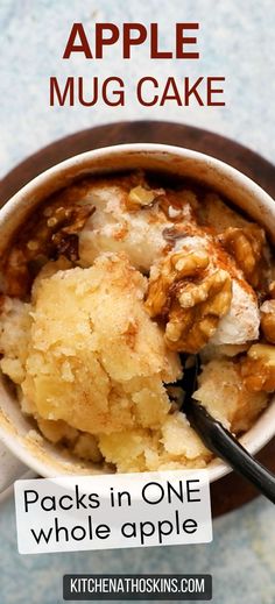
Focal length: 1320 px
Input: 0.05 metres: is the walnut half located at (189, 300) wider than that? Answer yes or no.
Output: No.
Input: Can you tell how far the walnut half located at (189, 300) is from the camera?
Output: 0.396 metres.
